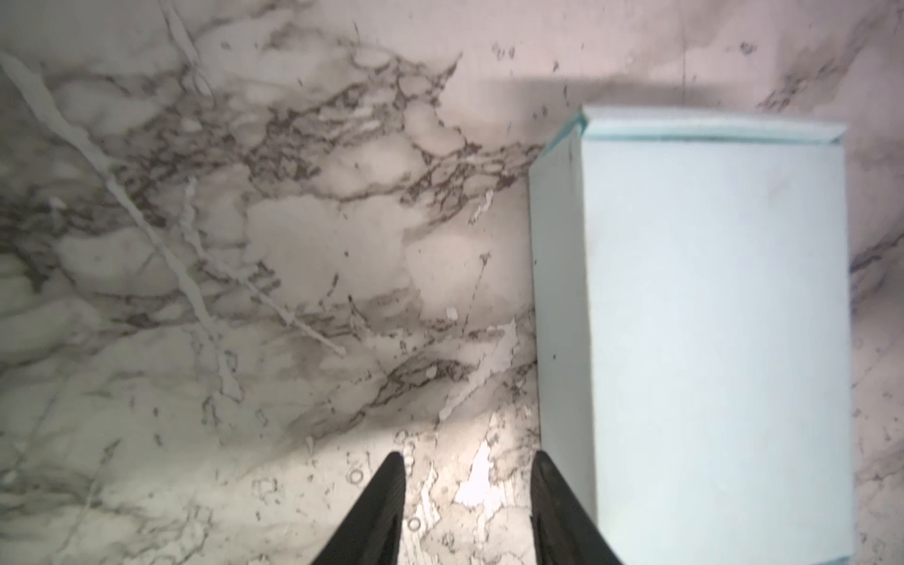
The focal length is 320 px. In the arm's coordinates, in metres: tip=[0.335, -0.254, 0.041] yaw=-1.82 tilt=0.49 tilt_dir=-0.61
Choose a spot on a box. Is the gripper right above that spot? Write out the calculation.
Box: pixel (689, 216)
Spot straight below the gripper: (446, 421)
Error right in the picture ≈ 0.072 m
Error up in the picture ≈ 0.072 m
Picture right, in the arm's axes = (cos(yaw), sin(yaw)) = (cos(-1.82), sin(-1.82)) = (-0.247, -0.969)
Picture up, in the arm's axes = (-sin(yaw), cos(yaw)) = (0.969, -0.247)
Move = error right · picture right + error up · picture up = 0.072 · (-0.247, -0.969) + 0.072 · (0.969, -0.247) = (0.052, -0.088) m
Target = tip + move = (0.335, -0.254) + (0.052, -0.088) = (0.387, -0.342) m
Length of the move = √(0.052² + (-0.088)²) = 0.102 m
Lined up (within 0.02 m)? 0.102 ≥ 0.02, so no
